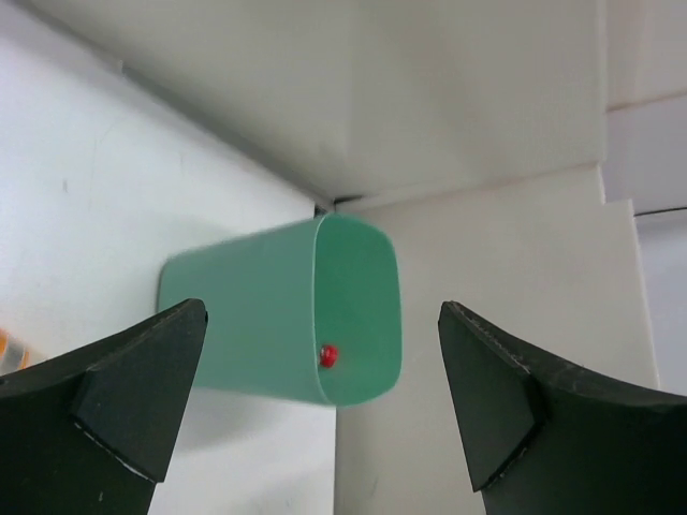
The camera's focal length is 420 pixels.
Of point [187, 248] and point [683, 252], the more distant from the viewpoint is point [683, 252].
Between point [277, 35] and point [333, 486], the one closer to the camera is point [277, 35].
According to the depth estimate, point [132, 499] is 9.9 cm from the camera.
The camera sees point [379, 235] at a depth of 54.7 cm.
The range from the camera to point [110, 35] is 49.8 cm.
